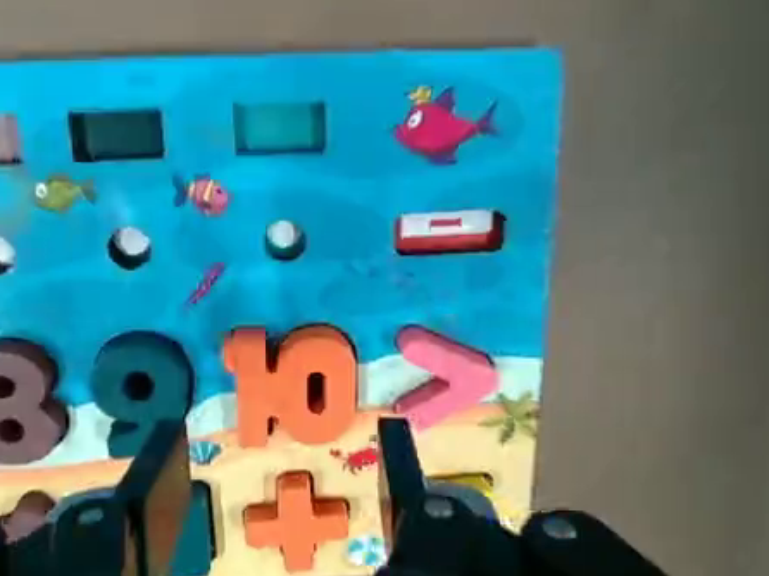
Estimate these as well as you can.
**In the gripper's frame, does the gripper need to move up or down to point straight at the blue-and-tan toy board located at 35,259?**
Shift up.

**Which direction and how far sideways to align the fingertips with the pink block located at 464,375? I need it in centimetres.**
Something like 5.2 centimetres to the right.

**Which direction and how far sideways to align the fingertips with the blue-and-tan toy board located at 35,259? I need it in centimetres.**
Something like 7.5 centimetres to the left.

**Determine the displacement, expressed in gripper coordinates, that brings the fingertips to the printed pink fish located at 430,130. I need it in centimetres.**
You'd move 3.9 centimetres to the right, 7.3 centimetres up and 4.4 centimetres forward.

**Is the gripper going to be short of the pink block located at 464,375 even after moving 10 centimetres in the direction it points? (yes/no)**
No.

